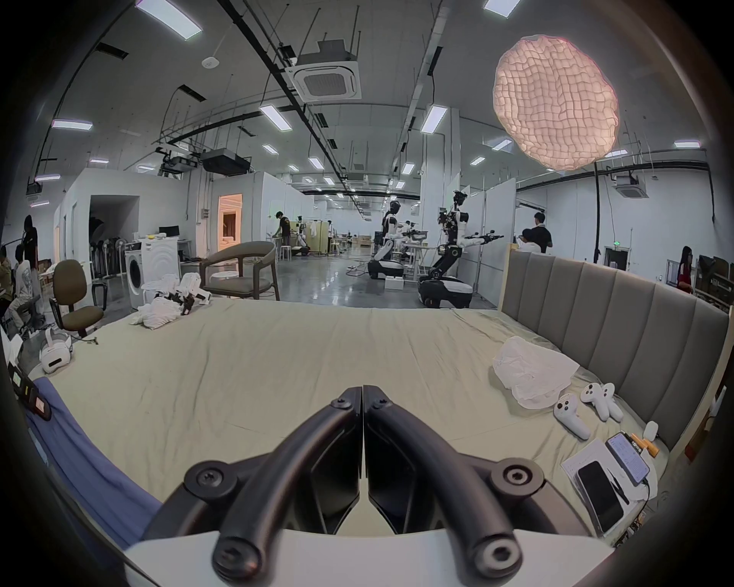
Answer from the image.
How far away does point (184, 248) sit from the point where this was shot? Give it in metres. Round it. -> 5.5
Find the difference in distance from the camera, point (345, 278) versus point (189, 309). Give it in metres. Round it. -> 3.4
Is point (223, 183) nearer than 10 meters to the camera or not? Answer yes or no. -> Yes
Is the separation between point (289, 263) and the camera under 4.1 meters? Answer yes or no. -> No
